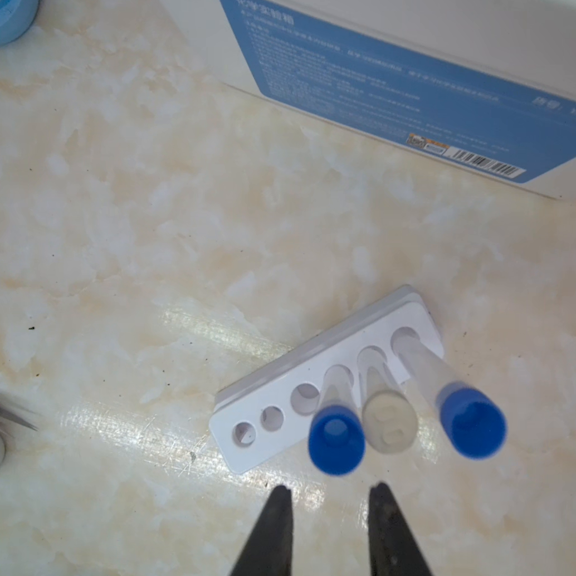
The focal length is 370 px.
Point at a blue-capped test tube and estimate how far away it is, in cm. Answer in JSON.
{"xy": [336, 437], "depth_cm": 10.2}
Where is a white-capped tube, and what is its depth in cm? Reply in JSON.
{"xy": [388, 415], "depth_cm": 10.5}
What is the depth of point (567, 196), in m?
0.246
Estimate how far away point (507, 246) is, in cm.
26.5
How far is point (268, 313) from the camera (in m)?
0.265
